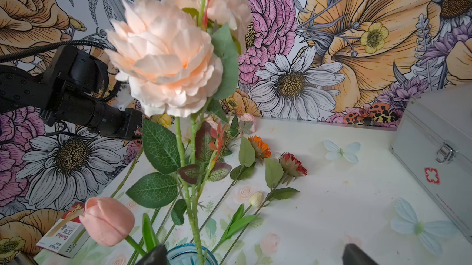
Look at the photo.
If you stood behind the camera looking the way it points, which hand would be on the side of the metal case near (455, 145): left or right?
Answer: right
To slide the metal case near (455, 145) toward the centre of the photo, which side of it should you push on, left or right?
Answer: right
